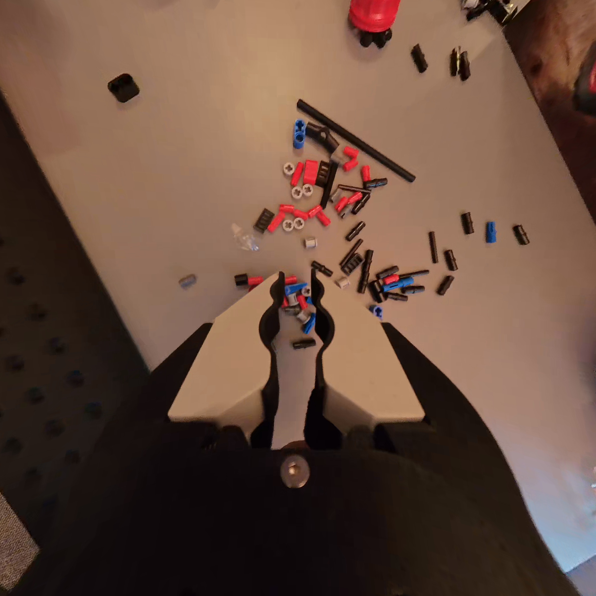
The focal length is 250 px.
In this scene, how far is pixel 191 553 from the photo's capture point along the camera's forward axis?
0.130 ft

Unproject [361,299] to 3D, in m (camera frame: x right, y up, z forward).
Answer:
(0.047, -0.001, 0.184)

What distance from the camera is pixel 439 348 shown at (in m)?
0.196

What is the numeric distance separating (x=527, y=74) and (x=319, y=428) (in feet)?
0.989

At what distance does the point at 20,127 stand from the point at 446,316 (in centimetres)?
30.6

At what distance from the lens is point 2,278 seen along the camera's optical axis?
135 millimetres

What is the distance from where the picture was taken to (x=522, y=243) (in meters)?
0.193

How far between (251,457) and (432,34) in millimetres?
270

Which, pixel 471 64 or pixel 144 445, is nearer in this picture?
pixel 144 445

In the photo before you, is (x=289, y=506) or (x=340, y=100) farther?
(x=340, y=100)

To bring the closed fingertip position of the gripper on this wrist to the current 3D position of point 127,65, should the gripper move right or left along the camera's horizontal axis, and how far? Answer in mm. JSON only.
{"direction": "left", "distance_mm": 105}

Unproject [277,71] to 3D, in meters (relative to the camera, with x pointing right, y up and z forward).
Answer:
(-0.013, 0.149, 0.164)

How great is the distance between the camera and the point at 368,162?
0.177 metres

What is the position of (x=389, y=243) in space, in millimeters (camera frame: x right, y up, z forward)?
(67, 40, 184)

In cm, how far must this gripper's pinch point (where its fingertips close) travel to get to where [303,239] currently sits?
3.5

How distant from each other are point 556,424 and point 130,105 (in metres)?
0.402

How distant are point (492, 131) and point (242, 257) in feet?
0.679

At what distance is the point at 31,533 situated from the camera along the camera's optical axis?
5.87 inches

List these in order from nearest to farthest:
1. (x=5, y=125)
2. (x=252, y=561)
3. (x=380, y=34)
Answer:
(x=252, y=561) → (x=5, y=125) → (x=380, y=34)

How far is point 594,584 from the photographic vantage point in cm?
23.9

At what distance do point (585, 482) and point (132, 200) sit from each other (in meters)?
0.433

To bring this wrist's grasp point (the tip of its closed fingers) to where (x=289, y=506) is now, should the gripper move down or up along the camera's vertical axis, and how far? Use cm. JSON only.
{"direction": "down", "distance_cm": 5.2}

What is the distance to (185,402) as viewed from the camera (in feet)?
0.216

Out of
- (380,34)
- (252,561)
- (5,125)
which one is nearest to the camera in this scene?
(252,561)

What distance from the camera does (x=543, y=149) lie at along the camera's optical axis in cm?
19.2

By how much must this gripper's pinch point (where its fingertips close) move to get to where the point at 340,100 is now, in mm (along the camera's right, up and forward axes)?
(29, 120, 18)

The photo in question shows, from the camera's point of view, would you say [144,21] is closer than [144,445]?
No
